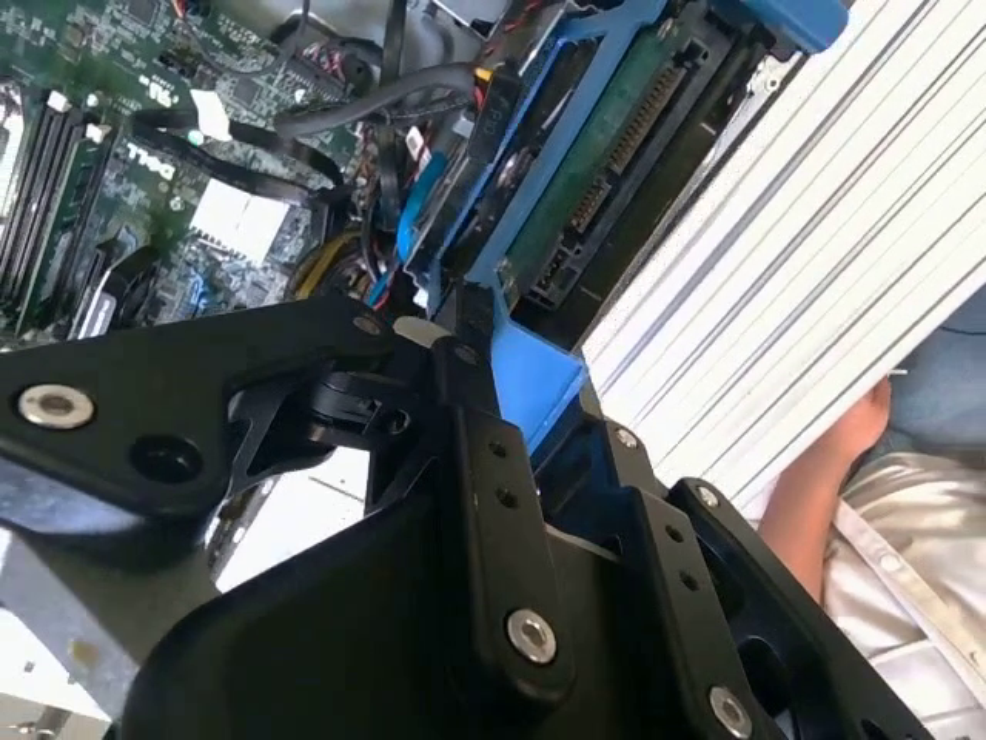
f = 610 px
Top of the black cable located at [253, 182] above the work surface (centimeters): 21
